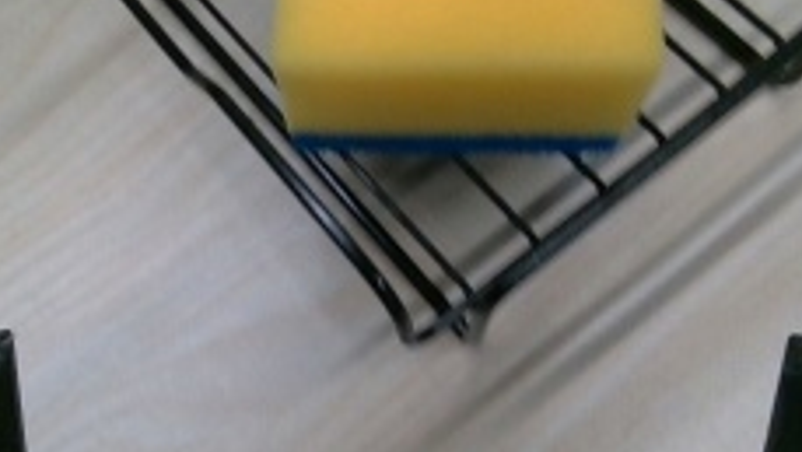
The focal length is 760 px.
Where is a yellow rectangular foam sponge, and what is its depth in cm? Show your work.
Pixel: (467, 36)
Endpoints: (274, 24), (660, 24)
Apparent size = 660 - 274 = 386 px
Real size: about 6.8 cm
Distance = focal length * real size / apparent size = 760 * 6.8 / 386 = 13.4 cm
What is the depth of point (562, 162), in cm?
19.5
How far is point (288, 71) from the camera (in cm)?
13.7
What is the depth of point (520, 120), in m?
0.144
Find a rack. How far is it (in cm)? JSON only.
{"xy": [450, 226], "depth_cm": 19.3}
